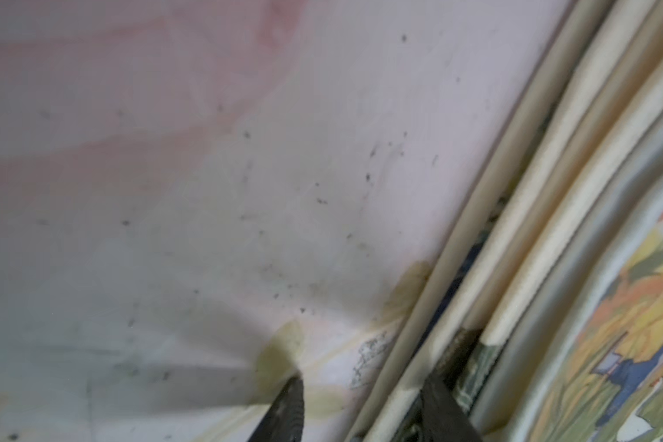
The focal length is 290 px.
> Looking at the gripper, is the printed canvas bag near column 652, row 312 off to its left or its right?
right
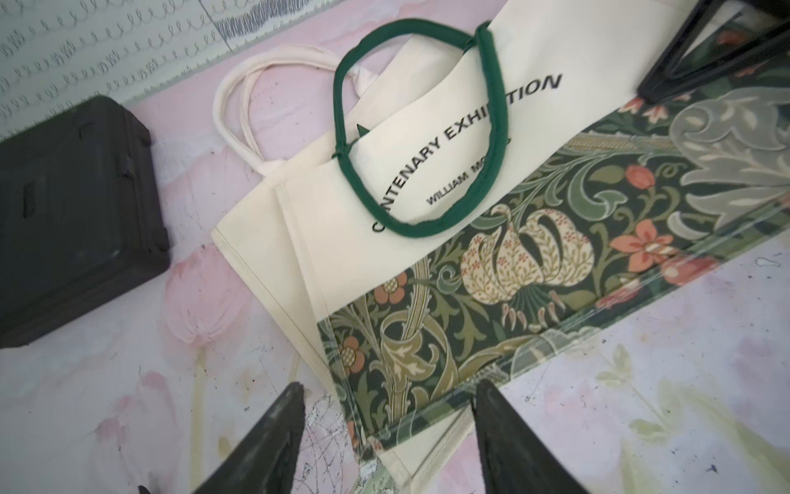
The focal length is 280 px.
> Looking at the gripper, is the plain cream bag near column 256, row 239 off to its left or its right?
left
